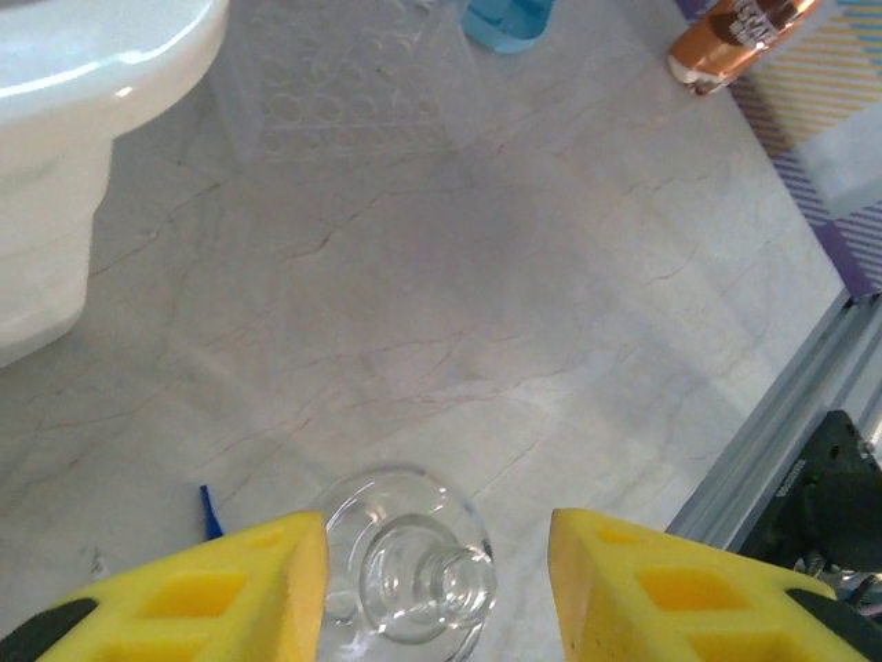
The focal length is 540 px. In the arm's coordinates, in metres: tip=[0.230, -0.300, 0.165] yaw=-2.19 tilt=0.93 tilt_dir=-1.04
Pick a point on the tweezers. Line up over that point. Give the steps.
Tweezers: at (210, 517)
Going straight down, the gripper lands at: (257, 538)
Gap right in the picture ≈ -0.019 m
Gap up in the picture ≈ 0.007 m
Picture right, in the arm's axes = (cos(yaw), sin(yaw)) = (cos(-2.19), sin(-2.19)) = (-0.580, -0.814)
Picture up, in the arm's axes = (-sin(yaw), cos(yaw)) = (0.814, -0.580)
Move = gap right * picture right + gap up * picture up = -0.019 * (-0.580, -0.814) + 0.007 * (0.814, -0.580) = (0.017, 0.011) m
Goal = tip + move = (0.230, -0.300) + (0.017, 0.011) = (0.247, -0.289) m
Distance to move = sqrt(0.017^2 + 0.011^2) = 0.02025 m
Lined up already (within 0.02 m)? 0.02025 >= 0.02, so no
